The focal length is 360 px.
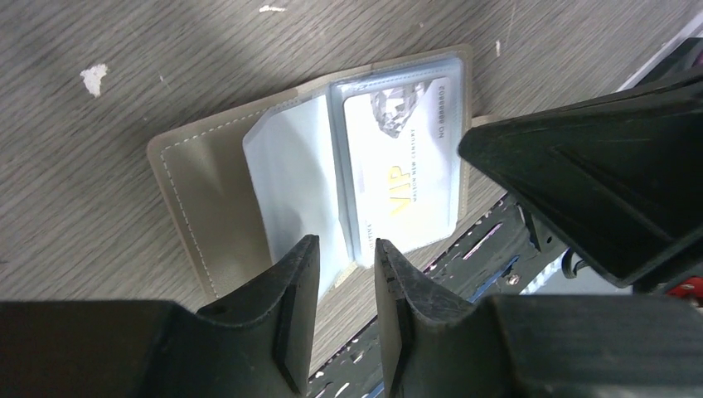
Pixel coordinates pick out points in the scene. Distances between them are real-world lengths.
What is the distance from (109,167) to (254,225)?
0.06 meters

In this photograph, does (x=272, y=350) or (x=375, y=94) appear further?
(x=375, y=94)

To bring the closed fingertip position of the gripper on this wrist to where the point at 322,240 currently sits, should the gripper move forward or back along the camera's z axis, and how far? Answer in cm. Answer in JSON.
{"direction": "forward", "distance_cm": 2.6}

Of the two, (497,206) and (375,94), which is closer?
(375,94)

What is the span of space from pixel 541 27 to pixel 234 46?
0.17 m

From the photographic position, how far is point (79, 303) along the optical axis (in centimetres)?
3.4

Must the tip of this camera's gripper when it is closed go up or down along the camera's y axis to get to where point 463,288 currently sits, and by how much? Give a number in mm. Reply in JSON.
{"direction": "down", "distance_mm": 48}

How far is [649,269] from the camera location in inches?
4.59

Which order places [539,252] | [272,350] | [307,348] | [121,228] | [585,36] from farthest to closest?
1. [539,252]
2. [585,36]
3. [121,228]
4. [307,348]
5. [272,350]

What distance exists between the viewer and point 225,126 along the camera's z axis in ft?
0.46

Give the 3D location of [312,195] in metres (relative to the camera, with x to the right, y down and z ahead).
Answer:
(-0.018, -0.003, 0.163)

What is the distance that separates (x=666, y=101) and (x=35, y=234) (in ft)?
0.69

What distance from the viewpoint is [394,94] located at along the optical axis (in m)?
0.16

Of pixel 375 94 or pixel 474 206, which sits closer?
pixel 375 94

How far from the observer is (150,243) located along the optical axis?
0.14 meters

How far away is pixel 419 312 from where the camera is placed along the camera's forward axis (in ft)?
0.23

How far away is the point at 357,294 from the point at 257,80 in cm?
13.6

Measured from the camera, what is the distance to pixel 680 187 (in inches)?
4.37

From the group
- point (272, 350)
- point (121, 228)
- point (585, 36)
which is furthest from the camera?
point (585, 36)

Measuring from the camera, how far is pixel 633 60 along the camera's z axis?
0.842ft

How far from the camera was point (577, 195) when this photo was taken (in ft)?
0.43

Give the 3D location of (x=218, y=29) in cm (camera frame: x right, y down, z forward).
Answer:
(-4.8, -6.1, 12.7)

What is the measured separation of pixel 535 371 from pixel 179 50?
0.14m

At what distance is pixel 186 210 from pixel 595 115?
15.6cm

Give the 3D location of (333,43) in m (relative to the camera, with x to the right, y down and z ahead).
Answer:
(-0.007, -0.066, 0.149)

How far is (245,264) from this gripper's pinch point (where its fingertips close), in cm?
5.4

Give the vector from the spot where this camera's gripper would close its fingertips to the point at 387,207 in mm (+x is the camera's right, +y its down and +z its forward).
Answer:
(21, -15, 30)
